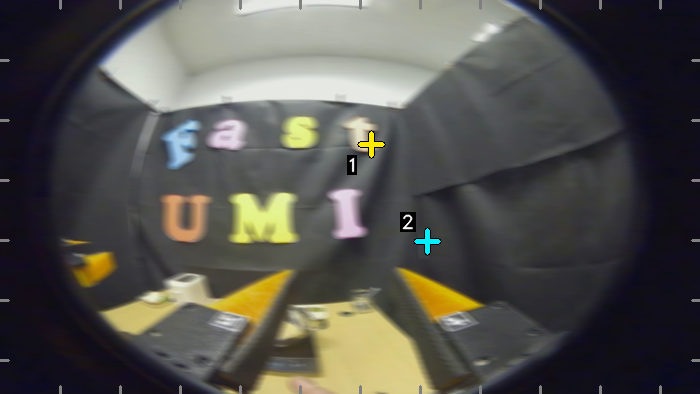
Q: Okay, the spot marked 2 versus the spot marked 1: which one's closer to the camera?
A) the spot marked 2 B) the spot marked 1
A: A)
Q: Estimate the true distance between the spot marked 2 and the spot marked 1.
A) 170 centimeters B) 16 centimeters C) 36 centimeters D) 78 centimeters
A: D)
